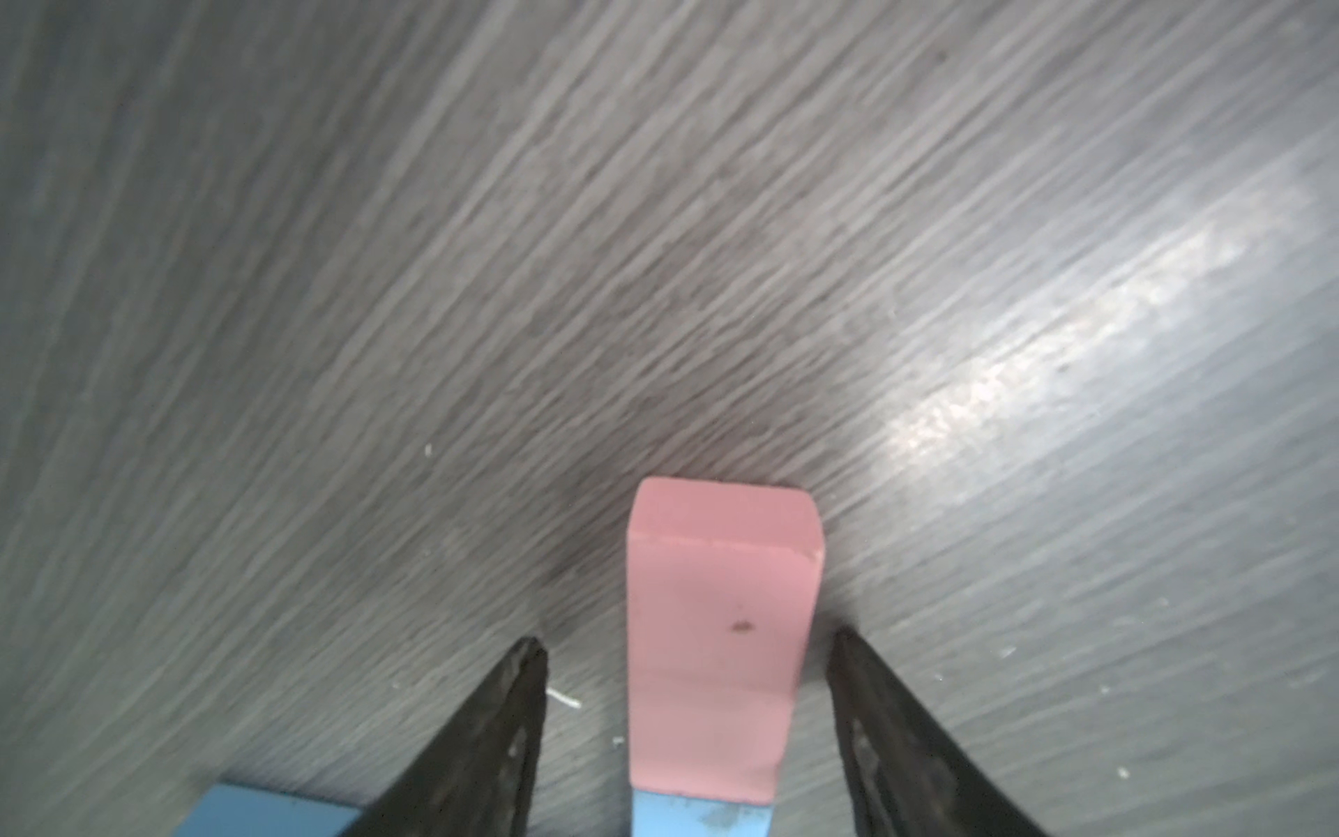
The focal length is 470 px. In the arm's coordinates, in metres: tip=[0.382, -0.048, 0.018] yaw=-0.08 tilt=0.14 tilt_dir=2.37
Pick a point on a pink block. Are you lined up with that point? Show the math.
Pink block: at (720, 636)
Where the gripper would land: (681, 667)
Gap right in the image ≈ 0.008 m
Gap up in the image ≈ 0.026 m
Image right, in the arm's axes = (cos(yaw), sin(yaw)) = (cos(-0.08), sin(-0.08)) = (0.997, -0.080)
Image up, in the arm's axes = (-sin(yaw), cos(yaw)) = (0.080, 0.997)
Move = gap right · image right + gap up · image up = 0.008 · (0.997, -0.080) + 0.026 · (0.080, 0.997) = (0.010, 0.025) m
Goal = tip + move = (0.382, -0.048) + (0.010, 0.025) = (0.392, -0.023) m
Distance to move = √(0.010² + 0.025²) = 0.027 m
Lined up (within 0.02 m)? 0.027 ≥ 0.02, so no
